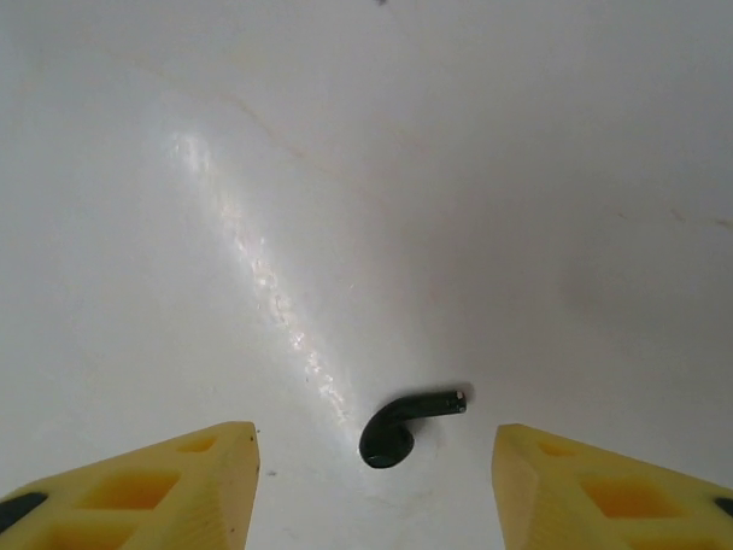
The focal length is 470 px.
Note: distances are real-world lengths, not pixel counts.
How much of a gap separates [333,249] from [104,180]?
3.04 inches

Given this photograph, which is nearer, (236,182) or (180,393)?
(236,182)

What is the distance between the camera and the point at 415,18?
0.113 m

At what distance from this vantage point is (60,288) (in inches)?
6.35

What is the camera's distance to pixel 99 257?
154 millimetres

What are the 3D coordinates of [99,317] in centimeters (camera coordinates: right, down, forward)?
(-9.1, 1.5, 16.0)

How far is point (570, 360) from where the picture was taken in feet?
0.403

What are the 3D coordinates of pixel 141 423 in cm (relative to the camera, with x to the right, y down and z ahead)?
(-7.9, 5.3, 16.6)

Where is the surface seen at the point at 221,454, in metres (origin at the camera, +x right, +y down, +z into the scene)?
(-0.023, 0.028, 0.075)

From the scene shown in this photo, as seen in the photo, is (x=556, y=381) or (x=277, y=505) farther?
(x=277, y=505)

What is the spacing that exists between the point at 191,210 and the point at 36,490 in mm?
91

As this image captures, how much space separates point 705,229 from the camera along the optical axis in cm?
10.8

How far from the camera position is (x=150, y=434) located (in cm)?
16.6

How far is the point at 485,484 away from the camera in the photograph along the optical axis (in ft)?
0.451

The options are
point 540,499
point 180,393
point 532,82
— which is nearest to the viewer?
point 540,499

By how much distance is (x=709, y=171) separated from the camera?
0.345ft

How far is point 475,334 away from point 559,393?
2.7cm

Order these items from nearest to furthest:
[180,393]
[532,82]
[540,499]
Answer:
[540,499], [532,82], [180,393]

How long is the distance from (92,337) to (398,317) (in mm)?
109

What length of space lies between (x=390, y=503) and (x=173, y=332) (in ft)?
0.289

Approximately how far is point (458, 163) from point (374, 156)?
22 millimetres

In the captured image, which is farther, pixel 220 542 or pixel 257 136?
pixel 257 136

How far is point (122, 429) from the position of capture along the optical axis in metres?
0.169
